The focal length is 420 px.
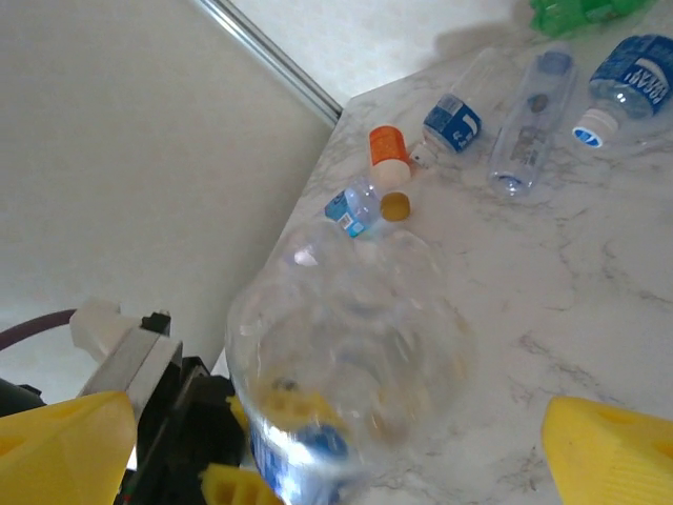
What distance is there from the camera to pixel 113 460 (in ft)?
0.28

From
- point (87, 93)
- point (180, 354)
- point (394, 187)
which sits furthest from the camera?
point (87, 93)

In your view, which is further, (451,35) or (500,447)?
(451,35)

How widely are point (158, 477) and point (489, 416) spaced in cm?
27.4

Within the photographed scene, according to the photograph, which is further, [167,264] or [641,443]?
[167,264]

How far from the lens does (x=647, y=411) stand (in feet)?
0.91

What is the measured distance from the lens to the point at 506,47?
0.59m

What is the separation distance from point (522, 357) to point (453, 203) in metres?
0.22

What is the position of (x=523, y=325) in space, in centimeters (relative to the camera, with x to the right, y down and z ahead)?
(16.9, 6.3, 37.2)

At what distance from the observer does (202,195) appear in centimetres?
80.6

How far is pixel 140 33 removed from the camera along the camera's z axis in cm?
72.5

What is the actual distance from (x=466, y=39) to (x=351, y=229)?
1.150ft

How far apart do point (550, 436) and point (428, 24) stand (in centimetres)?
68.6

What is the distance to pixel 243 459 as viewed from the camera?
242 millimetres

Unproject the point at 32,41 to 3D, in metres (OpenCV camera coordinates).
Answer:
(-0.469, -0.331, 0.633)

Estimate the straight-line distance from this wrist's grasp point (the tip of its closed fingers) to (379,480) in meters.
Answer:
0.36

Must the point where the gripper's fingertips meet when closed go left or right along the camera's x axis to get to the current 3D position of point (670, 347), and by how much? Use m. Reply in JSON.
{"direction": "right", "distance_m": 0.232}

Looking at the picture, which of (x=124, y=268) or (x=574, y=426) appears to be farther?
(x=124, y=268)

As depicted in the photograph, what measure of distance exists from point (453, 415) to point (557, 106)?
325 millimetres

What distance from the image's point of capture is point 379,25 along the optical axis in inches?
26.91

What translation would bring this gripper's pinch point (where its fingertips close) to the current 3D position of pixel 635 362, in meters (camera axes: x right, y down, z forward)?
(0.216, 0.041, 0.203)

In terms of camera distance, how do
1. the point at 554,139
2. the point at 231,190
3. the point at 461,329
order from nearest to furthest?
the point at 461,329, the point at 554,139, the point at 231,190

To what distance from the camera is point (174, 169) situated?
0.77 m

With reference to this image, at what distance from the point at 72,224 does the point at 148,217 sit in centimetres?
12.1

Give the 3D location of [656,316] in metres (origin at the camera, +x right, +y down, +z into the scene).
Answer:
(0.235, 0.044, 0.300)

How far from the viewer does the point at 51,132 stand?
0.65m

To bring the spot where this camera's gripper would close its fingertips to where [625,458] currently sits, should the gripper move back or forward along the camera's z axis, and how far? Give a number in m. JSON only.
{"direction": "back", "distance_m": 0.025}
